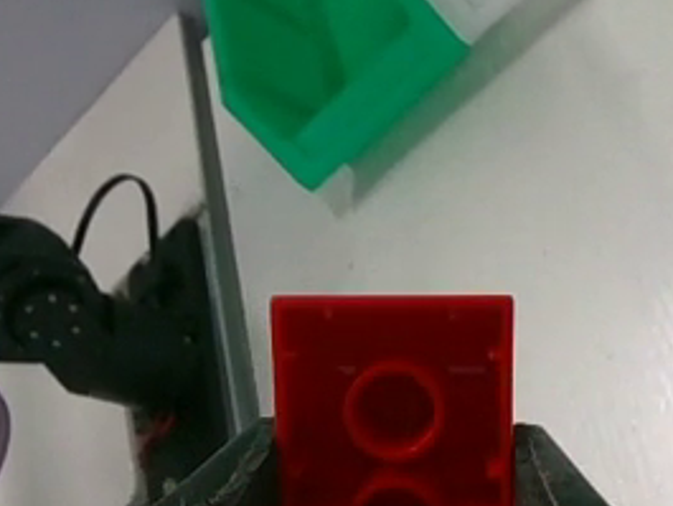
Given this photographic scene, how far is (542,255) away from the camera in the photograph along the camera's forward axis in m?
0.45

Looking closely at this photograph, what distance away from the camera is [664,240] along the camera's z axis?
0.40m

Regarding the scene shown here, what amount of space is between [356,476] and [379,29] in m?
0.49

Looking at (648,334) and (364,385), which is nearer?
(364,385)

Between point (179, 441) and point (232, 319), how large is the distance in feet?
0.26

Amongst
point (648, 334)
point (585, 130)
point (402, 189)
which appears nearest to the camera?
point (648, 334)

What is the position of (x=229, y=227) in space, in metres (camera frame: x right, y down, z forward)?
(-0.068, -0.016, 0.657)

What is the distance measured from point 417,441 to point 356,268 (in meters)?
0.42

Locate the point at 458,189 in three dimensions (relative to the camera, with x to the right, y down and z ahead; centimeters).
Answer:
(6.2, -3.2, 50.6)

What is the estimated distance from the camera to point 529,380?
0.43m

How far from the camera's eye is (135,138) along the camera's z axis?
2.560 feet

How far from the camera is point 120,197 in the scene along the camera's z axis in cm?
77.0

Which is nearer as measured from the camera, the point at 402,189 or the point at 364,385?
the point at 364,385

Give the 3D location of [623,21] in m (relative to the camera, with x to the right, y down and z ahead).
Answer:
(0.133, -0.107, 0.459)

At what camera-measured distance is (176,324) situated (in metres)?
0.61

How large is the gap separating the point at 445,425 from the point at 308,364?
0.064ft

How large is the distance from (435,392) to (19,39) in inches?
29.11

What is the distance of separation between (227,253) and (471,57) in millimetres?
210

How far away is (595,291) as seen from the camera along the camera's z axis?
42.2 centimetres

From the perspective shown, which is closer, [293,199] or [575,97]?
[575,97]

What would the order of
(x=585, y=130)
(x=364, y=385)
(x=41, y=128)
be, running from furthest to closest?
(x=41, y=128) > (x=585, y=130) > (x=364, y=385)

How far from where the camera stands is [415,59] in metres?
0.51

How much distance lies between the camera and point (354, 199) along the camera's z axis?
567 mm
